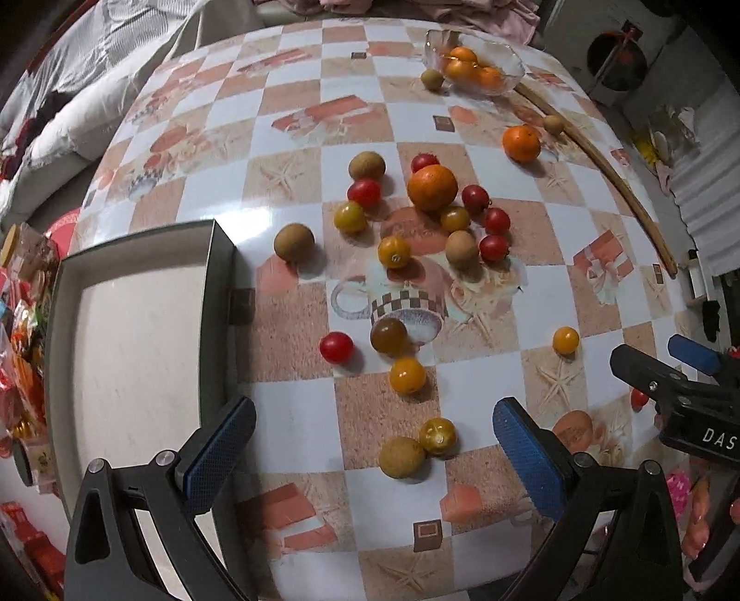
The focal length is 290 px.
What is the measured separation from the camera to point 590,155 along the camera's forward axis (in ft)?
0.770

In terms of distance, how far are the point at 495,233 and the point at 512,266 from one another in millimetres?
29

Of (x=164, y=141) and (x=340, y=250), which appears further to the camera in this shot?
(x=164, y=141)

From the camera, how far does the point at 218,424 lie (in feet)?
0.270

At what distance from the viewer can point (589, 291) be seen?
198 millimetres

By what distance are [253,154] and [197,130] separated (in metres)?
0.102

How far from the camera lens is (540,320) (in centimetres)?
19.0

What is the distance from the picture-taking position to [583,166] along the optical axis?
0.234 metres

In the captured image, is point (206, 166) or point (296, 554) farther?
point (206, 166)

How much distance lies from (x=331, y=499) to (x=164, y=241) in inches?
8.67

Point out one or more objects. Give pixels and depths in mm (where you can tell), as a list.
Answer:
- glass bowl (476, 66)
- grey tray (213, 315): 155 mm
- large orange (432, 187): 175 mm
- brown longan (401, 457): 147 mm
- table (296, 416): 169 mm
- yellow tomato (437, 436): 152 mm

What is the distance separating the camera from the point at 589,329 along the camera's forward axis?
191mm

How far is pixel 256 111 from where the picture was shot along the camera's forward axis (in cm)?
22.4

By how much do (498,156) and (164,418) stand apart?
357 millimetres

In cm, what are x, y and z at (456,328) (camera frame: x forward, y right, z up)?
(18.6, 5.6, -0.8)

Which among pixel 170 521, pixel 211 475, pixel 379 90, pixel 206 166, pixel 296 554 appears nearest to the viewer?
pixel 170 521

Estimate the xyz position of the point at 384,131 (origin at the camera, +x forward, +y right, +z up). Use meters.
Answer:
(0.221, 0.010, 0.167)

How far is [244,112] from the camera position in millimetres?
224
